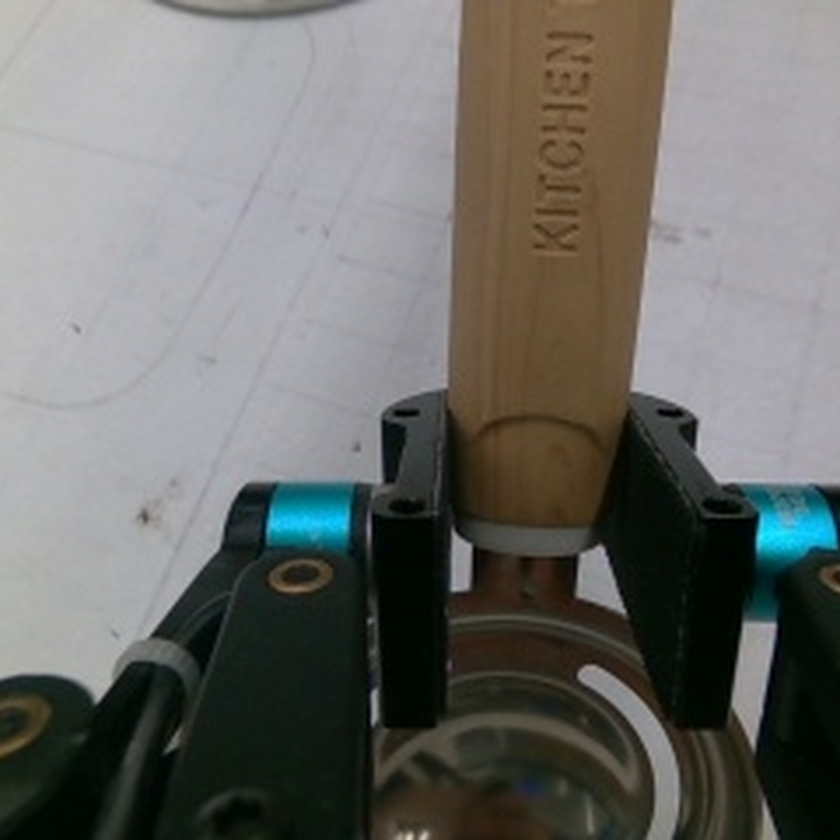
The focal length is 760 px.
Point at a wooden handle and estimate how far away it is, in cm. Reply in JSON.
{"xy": [558, 57], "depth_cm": 8.5}
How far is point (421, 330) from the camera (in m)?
0.190
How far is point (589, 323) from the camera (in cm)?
9.5
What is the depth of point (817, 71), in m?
0.210
